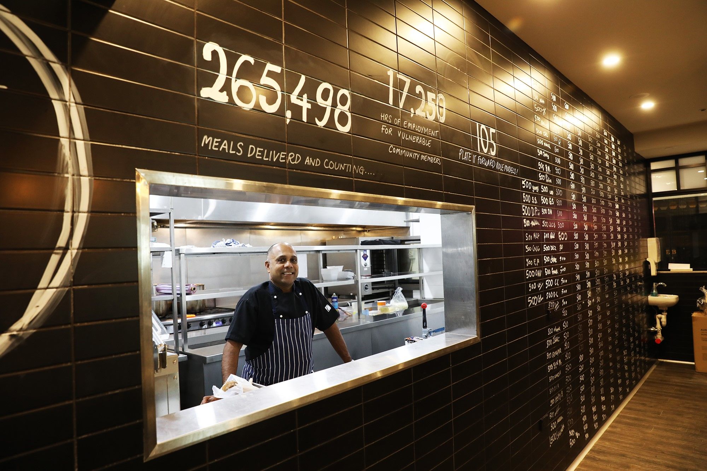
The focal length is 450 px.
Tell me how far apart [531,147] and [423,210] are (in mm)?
1390

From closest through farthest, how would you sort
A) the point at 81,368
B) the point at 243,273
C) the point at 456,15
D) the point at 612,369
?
the point at 81,368 < the point at 456,15 < the point at 612,369 < the point at 243,273

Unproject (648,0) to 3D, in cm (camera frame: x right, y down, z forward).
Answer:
(179, -143, 274)

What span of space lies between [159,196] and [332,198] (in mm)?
3074

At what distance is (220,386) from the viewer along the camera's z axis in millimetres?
3262

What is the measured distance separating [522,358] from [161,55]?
102 inches

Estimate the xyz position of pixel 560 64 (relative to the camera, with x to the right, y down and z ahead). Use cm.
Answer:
(167, -138, 364)

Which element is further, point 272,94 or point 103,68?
point 272,94

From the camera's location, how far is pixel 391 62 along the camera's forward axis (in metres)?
2.02

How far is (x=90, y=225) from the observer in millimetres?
1080

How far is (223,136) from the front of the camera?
1.36 meters

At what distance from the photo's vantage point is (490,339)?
2533 millimetres

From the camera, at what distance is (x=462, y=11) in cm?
255

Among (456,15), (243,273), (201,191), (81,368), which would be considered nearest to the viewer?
(81,368)

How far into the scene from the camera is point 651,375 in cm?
582

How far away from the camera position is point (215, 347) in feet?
11.6

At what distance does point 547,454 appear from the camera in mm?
3074

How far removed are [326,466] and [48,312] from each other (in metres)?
1.03

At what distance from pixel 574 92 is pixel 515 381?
2743 mm

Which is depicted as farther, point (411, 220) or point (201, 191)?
point (411, 220)

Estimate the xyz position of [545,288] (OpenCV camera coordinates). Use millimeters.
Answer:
(1349, 370, 3174)

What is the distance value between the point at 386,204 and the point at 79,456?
1.32 m

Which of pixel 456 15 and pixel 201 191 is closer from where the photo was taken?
pixel 201 191
